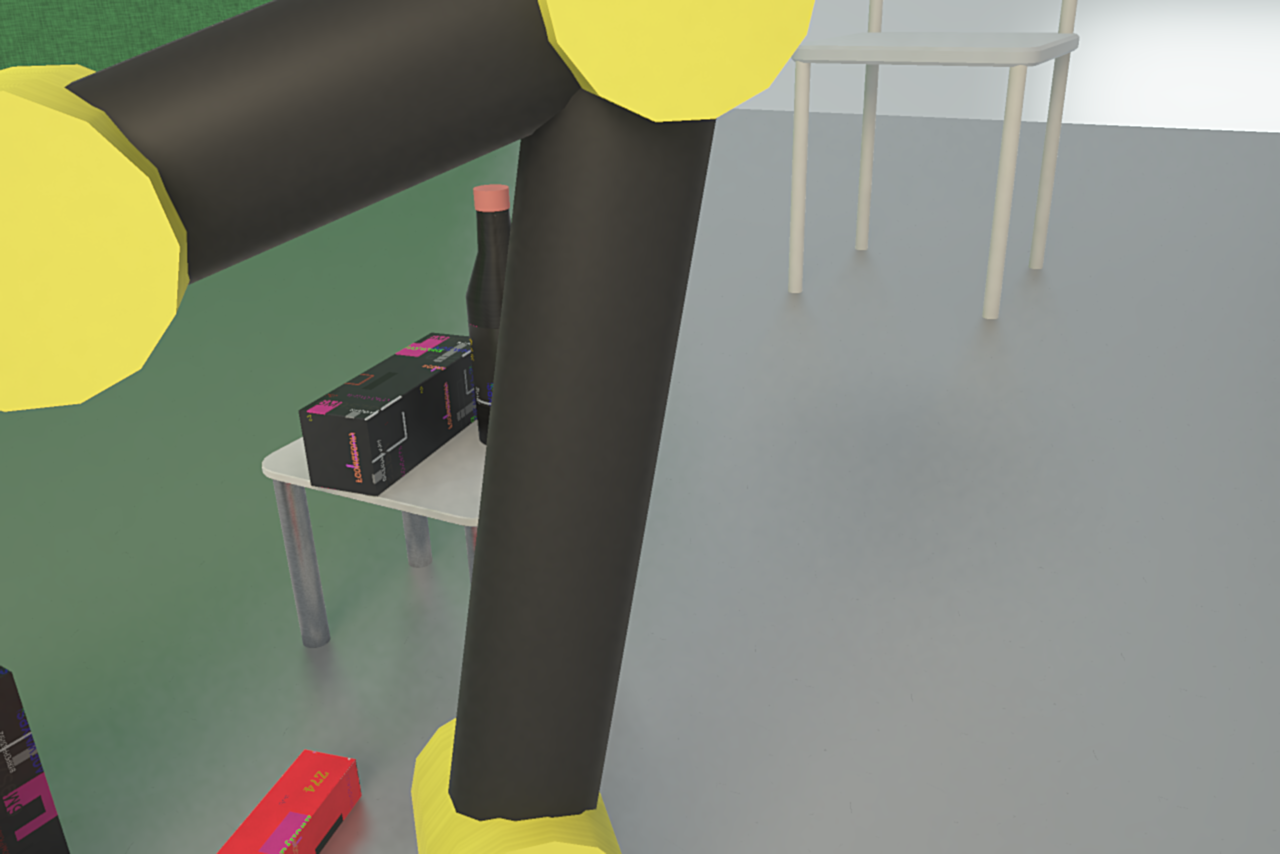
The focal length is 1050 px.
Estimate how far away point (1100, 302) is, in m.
1.957
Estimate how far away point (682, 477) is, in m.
1.326
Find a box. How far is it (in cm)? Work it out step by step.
Location: (390, 416)
Edges: (366, 370), (420, 462)
Size in the image = sqrt((420 - 366)^2 + (462 - 370)^2) = 107 px
Physical size: about 9.7 cm
Depth = focal length * physical size / size in the image = 1050 * 9.7 / 107 = 95.2 cm
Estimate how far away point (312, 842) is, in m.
0.758
